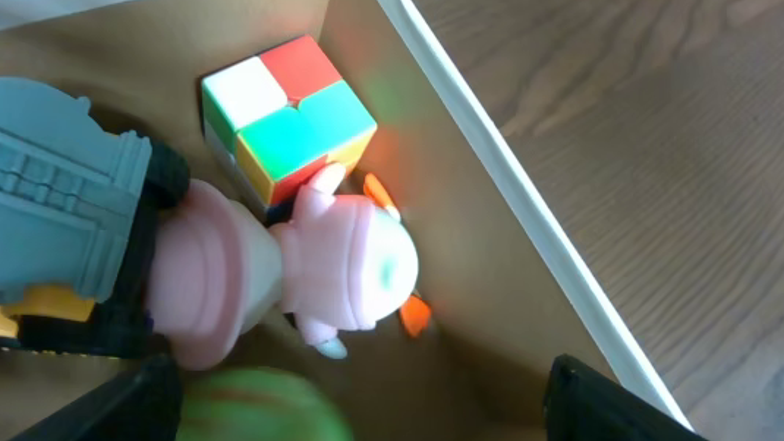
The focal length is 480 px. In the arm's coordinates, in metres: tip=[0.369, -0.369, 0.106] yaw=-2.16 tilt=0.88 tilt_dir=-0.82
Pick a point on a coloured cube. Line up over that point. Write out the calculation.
Coloured cube: pixel (290, 123)
Going straight down, the gripper lands at: (282, 395)
Offset right in the picture ≈ -0.010 m
Offset up in the picture ≈ 0.092 m
Picture right, in the arm's axes = (cos(yaw), sin(yaw)) = (cos(-2.16), sin(-2.16)) = (-0.556, -0.831)
Picture up, in the arm's axes = (-sin(yaw), cos(yaw)) = (0.831, -0.556)
Move = offset right × picture right + offset up × picture up = -0.010 × (-0.556, -0.831) + 0.092 × (0.831, -0.556) = (0.082, -0.043) m
Target = tip + move = (0.369, -0.369) + (0.082, -0.043) = (0.451, -0.412) m
Distance to move = √(0.082² + (-0.043)²) = 0.093 m
Lined up before the move (within 0.02 m)? 0.093 ≥ 0.02, so no
